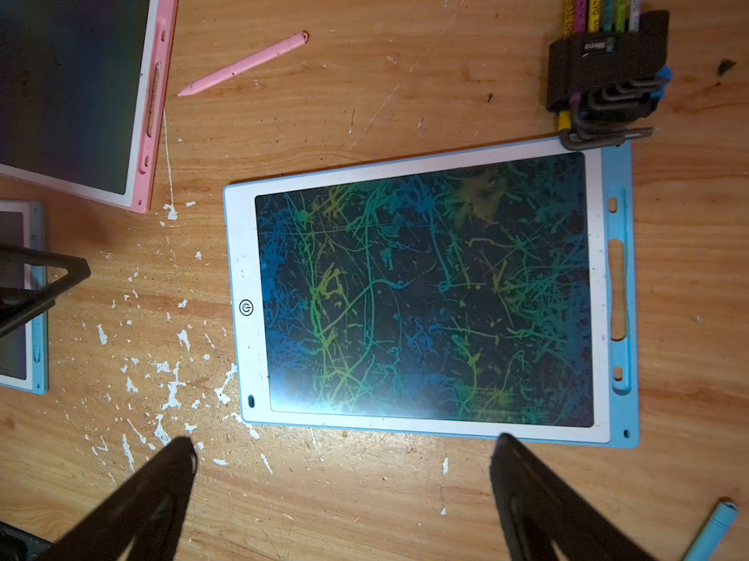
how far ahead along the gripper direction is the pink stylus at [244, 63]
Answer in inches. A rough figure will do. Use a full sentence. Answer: Counting only the direction the gripper points, the pink stylus at [244, 63] is ahead of the jaw tips by 9 inches.
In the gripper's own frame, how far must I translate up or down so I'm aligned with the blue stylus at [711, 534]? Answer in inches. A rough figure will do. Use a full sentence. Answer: The gripper's vertical error to the blue stylus at [711, 534], expressed in its own frame, is 5 inches down.
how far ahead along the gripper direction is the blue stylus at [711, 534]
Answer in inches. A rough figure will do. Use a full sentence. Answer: Counting only the direction the gripper points, the blue stylus at [711, 534] is ahead of the jaw tips by 2 inches.
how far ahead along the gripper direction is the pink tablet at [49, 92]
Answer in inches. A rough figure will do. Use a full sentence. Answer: Counting only the direction the gripper points, the pink tablet at [49, 92] is ahead of the jaw tips by 11 inches.
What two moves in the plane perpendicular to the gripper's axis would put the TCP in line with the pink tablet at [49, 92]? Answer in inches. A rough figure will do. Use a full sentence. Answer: The in-plane displacement from the gripper axis to the pink tablet at [49, 92] amounts to 12 inches to the left and 4 inches up.
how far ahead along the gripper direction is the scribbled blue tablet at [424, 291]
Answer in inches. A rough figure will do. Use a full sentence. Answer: Counting only the direction the gripper points, the scribbled blue tablet at [424, 291] is ahead of the jaw tips by 5 inches.
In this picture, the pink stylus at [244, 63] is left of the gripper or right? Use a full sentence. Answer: Relative to the gripper, the pink stylus at [244, 63] is on the left.
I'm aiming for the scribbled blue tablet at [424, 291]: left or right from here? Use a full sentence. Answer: Compared with the jaws, the scribbled blue tablet at [424, 291] is off to the right.
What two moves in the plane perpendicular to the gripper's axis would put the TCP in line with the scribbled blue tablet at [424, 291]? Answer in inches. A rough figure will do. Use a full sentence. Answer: In the gripper's own frame, pointing the fingers straight at the scribbled blue tablet at [424, 291] calls for a shift of 2 inches to the right and 1 inch down.
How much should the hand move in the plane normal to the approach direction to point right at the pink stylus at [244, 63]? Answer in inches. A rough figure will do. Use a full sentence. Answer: To center the pink stylus at [244, 63] on the tool axis, the gripper moves 3 inches to the left and 5 inches up.
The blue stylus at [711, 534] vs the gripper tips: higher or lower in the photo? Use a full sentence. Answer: In the photo, the blue stylus at [711, 534] appears lower than the gripper tips.
